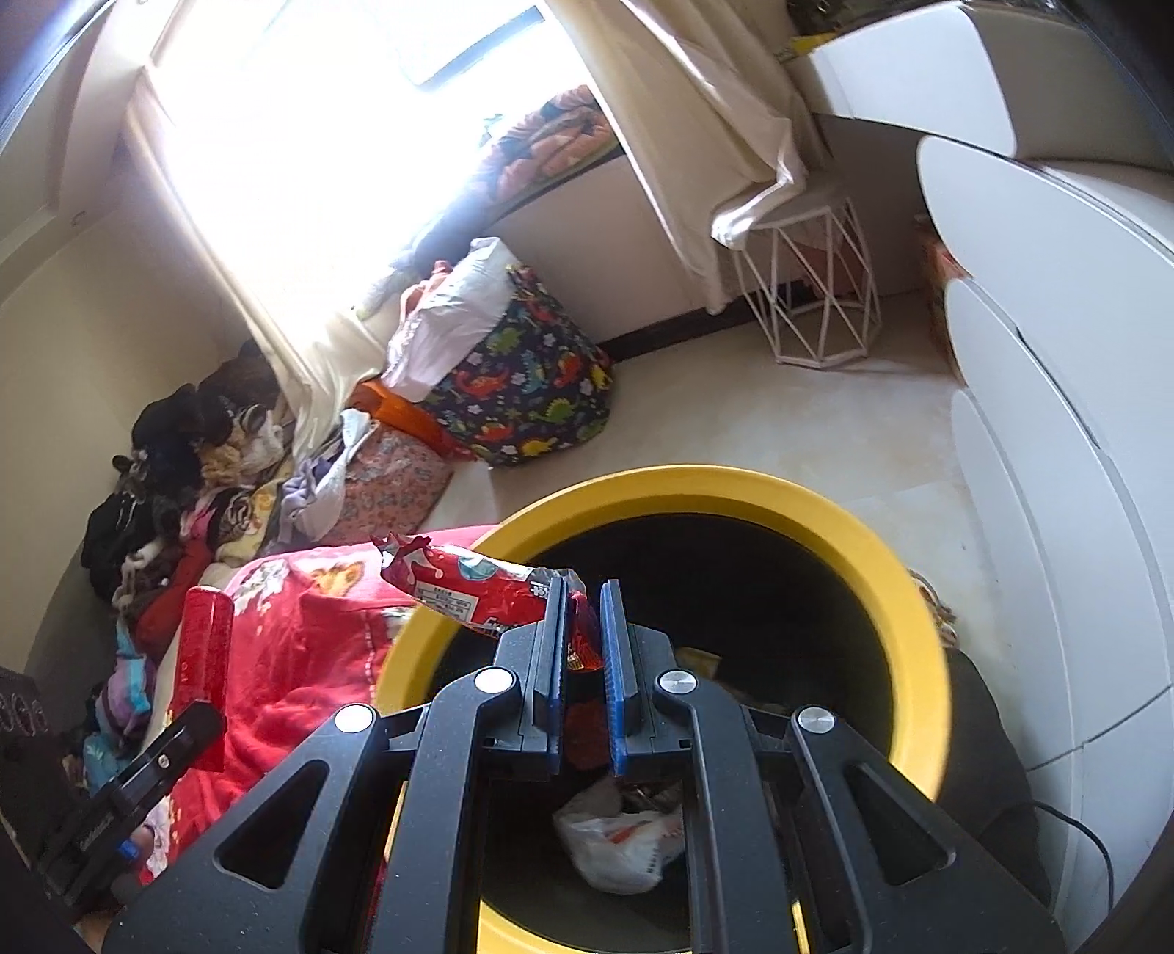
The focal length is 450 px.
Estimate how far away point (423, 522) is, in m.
1.510
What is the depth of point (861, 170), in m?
0.760
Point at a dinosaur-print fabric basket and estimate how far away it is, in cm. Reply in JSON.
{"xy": [529, 382], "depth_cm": 116.0}
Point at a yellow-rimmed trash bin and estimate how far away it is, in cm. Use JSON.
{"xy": [734, 489], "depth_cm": 23.1}
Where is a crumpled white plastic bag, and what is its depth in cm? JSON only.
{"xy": [624, 837], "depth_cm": 20.9}
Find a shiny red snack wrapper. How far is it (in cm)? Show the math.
Location: (470, 588)
Endpoints: (476, 633), (505, 561)
Size in the image = √((505 - 476)² + (633 - 561)²) = 78 px
Real size ≈ 2.5 cm
Distance from the camera = focal length · real size / size in the image = 450 · 2.5 / 78 = 14.4 cm
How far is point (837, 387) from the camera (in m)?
0.925
